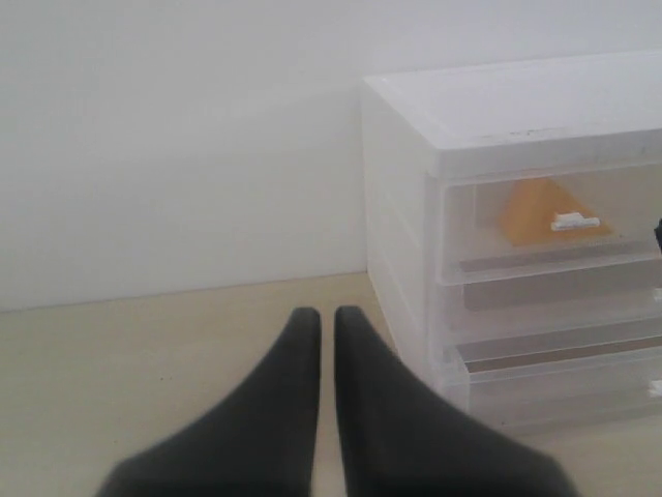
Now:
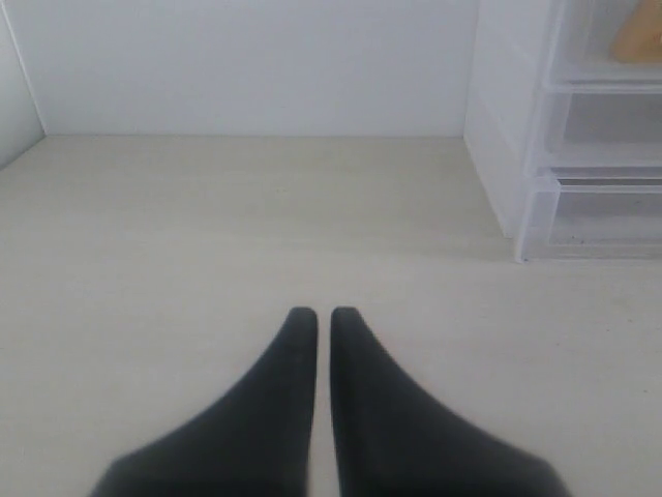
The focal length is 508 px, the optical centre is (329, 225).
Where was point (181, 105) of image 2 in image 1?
[50, 275]
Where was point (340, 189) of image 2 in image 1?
[237, 368]
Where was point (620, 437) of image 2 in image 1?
out of view
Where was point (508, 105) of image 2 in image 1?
[402, 273]
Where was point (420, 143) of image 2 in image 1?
[324, 288]
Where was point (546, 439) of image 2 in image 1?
out of view
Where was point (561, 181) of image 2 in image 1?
[468, 367]
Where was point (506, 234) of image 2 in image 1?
hidden
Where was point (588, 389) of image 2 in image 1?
out of view
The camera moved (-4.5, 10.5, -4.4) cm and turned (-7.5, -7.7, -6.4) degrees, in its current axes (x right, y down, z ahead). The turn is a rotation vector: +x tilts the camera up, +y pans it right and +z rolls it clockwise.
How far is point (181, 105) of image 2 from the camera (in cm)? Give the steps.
In image 1: (50, 275)
Lens distortion: small
Without the rotation = (50, 275) rotated by (7.5, 7.7, 6.4) degrees = (133, 182)
Shift in y = 182 - 105 = 77 px
Pixels from centre = 182 - 225 = -43 px
Depth = (focal length · move down - pixels from centre · move ahead) / shift = (508 · 10.5 - (-43) · (-4.4)) / 77 = (5334 - 189.2) / 77 = 5144.8 / 77 = 66.8 cm
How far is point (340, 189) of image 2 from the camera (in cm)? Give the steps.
In image 1: (237, 368)
Lens distortion: small
Without the rotation = (237, 368) rotated by (7.5, 7.7, 6.4) degrees = (297, 290)
Shift in y = 290 - 189 = 101 px
Pixels from centre = 290 - 225 = 65 px
Depth = (focal length · move down - pixels from centre · move ahead) / shift = (508 · 10.5 - 65 · (-4.4)) / 101 = (5334 - (-286)) / 101 = 5620 / 101 = 55.6 cm
